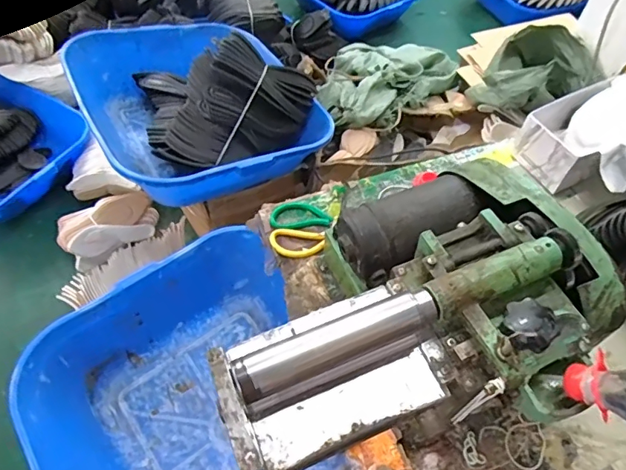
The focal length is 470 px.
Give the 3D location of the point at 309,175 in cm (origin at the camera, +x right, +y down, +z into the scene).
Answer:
(-0.8, -15.0, 116.6)

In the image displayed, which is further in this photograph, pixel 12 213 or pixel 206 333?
pixel 12 213

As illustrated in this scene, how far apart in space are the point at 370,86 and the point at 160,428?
1.02 metres

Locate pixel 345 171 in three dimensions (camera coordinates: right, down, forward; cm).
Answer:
(7.4, -14.5, 106.5)

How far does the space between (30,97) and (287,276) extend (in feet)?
5.01

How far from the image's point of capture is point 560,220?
0.49 m

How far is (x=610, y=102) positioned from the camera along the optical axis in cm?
83.7

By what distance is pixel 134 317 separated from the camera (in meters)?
0.89

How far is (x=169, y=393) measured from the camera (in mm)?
901

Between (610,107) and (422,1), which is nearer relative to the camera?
(610,107)

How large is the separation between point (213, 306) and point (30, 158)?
3.815ft

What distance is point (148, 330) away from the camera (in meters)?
0.92

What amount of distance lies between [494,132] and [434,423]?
1.07 meters

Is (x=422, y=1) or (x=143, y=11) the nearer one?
(x=143, y=11)

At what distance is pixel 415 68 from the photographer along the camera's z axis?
4.825 feet

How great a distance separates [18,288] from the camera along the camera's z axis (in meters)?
1.48

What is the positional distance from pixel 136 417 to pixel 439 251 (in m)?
0.70

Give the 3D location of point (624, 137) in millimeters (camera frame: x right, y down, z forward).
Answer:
(520, -163, 779)

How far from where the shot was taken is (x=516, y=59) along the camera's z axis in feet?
4.16

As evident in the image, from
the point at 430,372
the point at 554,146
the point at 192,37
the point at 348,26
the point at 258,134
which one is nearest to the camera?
the point at 430,372

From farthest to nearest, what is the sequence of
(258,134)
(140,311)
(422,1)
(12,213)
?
1. (422,1)
2. (12,213)
3. (258,134)
4. (140,311)

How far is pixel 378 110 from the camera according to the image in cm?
134.2

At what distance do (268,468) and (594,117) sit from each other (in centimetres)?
81.2
